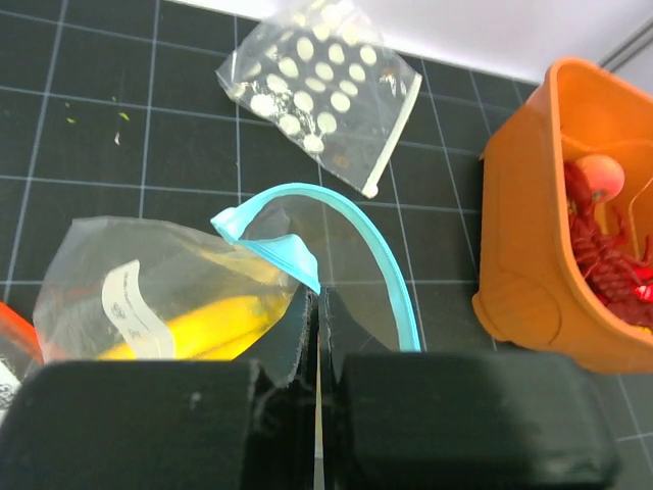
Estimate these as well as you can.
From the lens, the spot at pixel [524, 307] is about 43.9 cm away.
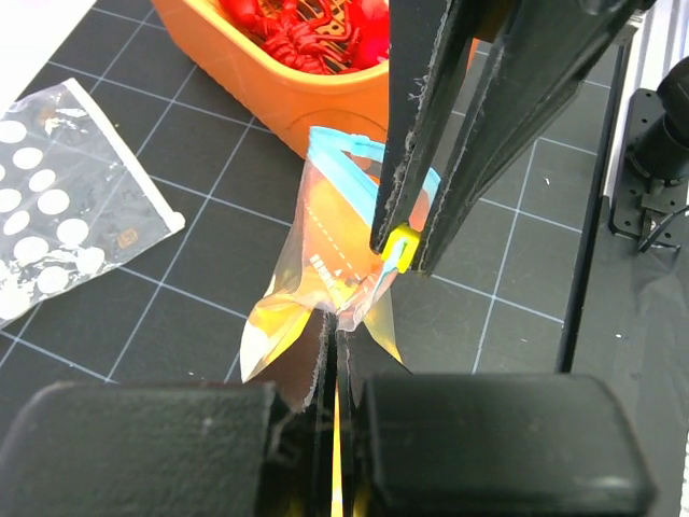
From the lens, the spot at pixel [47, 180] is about 47.3 cm away.
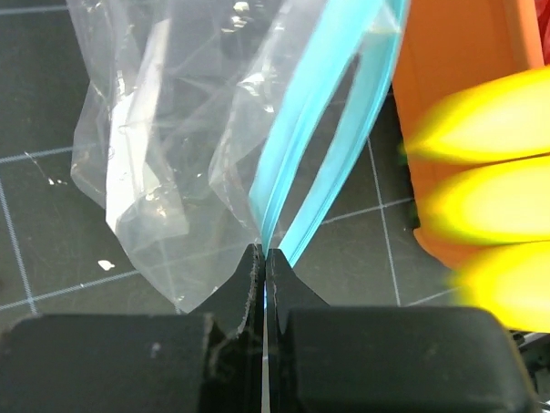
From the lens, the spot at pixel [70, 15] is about 27.8 cm away.
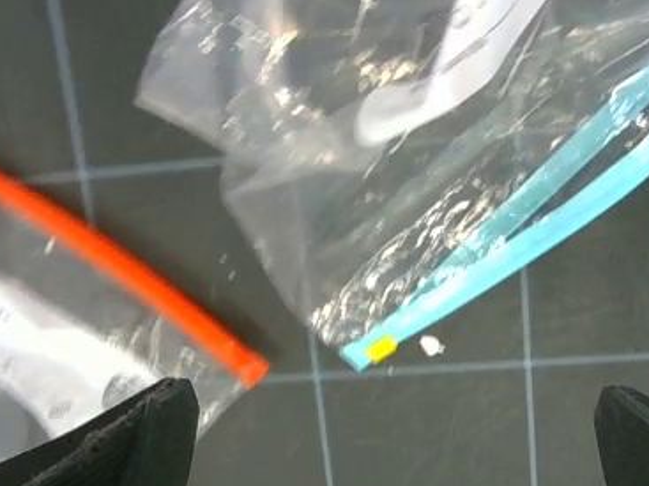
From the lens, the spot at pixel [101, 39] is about 34.4 cm away.
